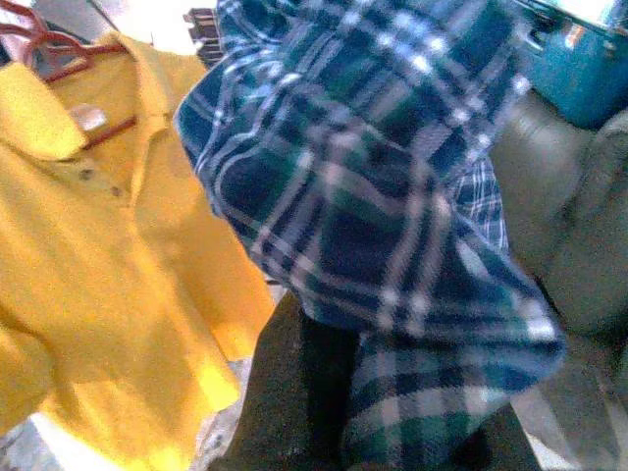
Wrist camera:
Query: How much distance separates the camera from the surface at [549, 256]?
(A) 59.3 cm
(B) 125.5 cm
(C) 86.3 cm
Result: C
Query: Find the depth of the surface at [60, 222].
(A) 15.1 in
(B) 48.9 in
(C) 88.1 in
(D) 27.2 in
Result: A
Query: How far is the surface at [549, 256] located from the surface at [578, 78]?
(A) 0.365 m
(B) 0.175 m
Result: A
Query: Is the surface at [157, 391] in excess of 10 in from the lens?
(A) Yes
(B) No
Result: A
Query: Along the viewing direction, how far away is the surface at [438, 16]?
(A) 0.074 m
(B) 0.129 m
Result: A
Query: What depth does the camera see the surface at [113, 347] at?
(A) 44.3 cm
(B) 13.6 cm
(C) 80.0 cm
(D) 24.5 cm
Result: A
